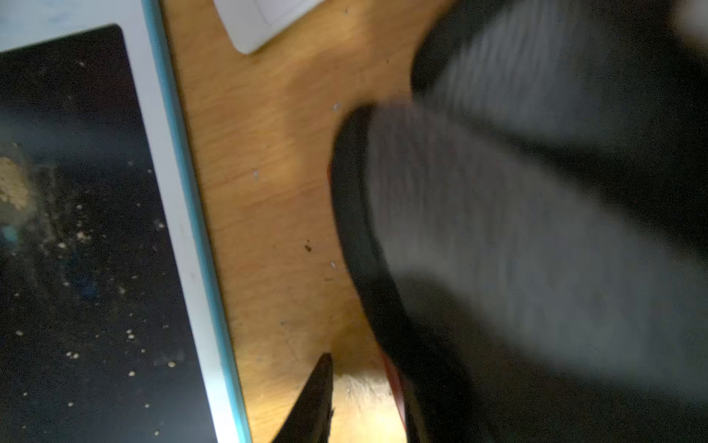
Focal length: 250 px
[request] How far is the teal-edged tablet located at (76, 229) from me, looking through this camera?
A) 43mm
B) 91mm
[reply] B
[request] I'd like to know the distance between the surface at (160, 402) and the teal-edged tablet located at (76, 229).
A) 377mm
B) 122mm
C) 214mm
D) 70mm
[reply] D
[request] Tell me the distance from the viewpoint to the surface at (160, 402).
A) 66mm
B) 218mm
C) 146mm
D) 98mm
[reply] D
